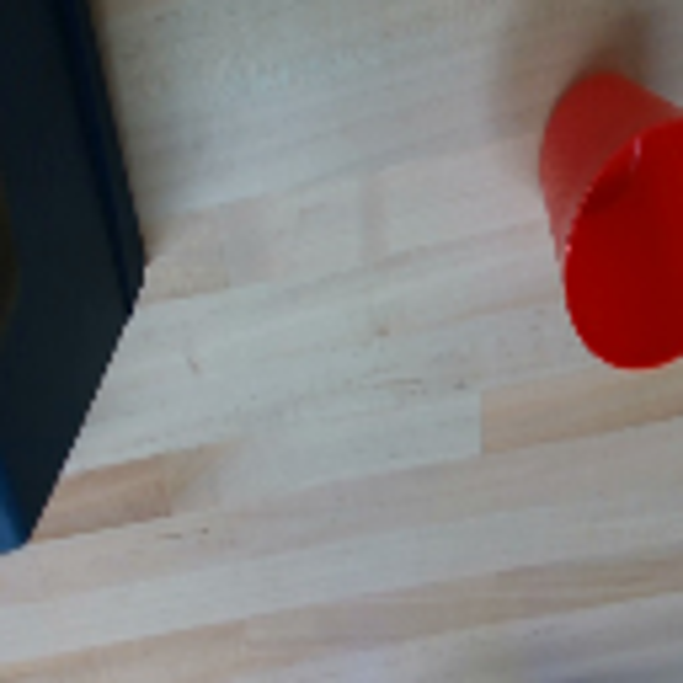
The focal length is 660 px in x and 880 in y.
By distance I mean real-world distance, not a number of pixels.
the point at (445, 157)–the point at (541, 381) distance: 11 cm.
measured depth of the point at (541, 381): 35 cm.
est. distance the point at (274, 136) to the point at (408, 269): 8 cm.
depth at the point at (290, 578): 40 cm.
farther object (the point at (445, 157) | the point at (530, 434)): The point at (530, 434).
depth to the point at (408, 269): 33 cm.
the point at (178, 450) camera distance: 36 cm.
